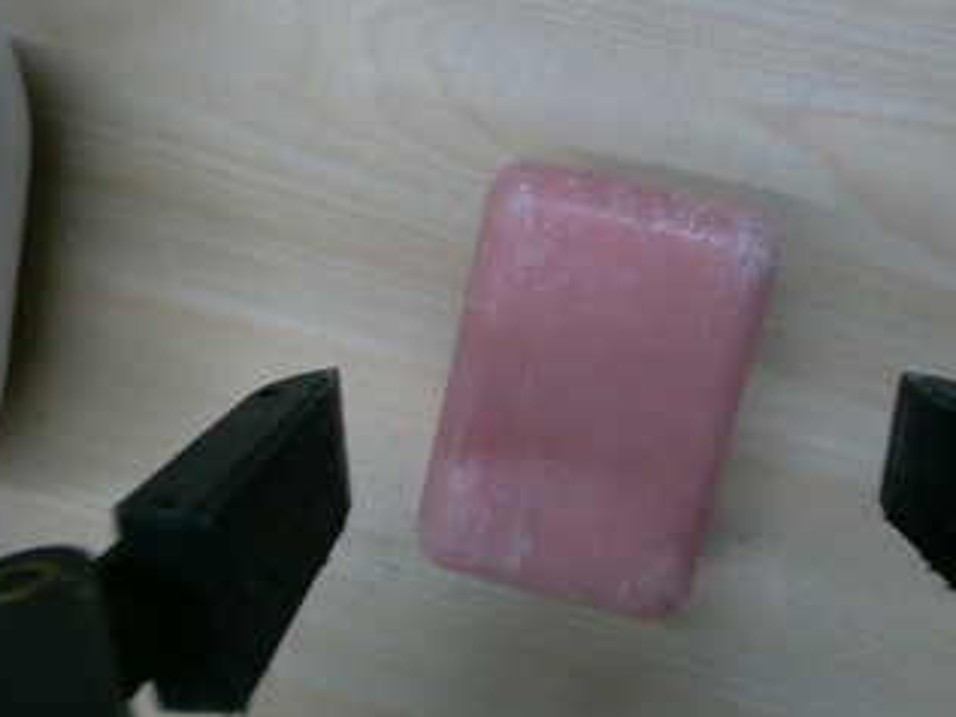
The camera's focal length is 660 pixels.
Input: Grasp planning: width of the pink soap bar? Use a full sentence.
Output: The pink soap bar has a width of 5.0 centimeters.
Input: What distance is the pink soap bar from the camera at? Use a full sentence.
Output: The distance between the lens and the pink soap bar is 11.2 centimeters.
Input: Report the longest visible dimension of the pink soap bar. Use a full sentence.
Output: The longest measurement of the pink soap bar is around 7.3 centimeters.
